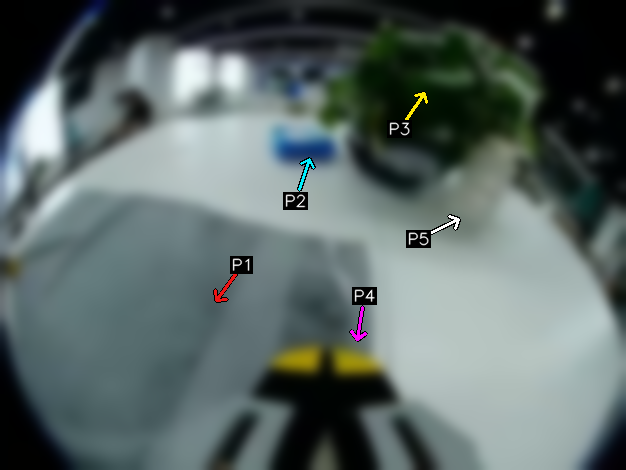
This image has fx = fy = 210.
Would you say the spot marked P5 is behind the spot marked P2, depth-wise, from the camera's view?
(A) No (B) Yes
(A) No
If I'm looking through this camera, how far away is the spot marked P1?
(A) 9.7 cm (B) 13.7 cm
(B) 13.7 cm
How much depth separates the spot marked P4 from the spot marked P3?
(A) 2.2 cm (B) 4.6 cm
(B) 4.6 cm
